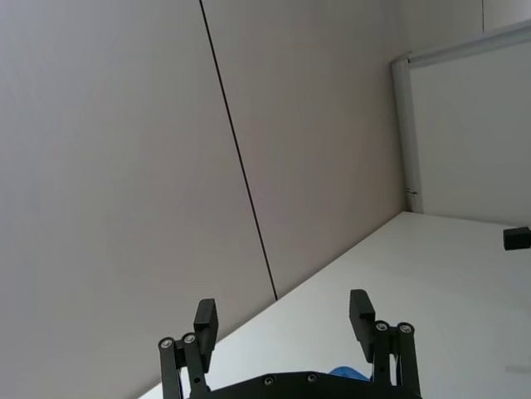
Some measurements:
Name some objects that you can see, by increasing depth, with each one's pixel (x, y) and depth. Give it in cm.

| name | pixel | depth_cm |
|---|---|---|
| blue round object | [343, 371] | 30.8 |
| whiteboard | [470, 131] | 63.0 |

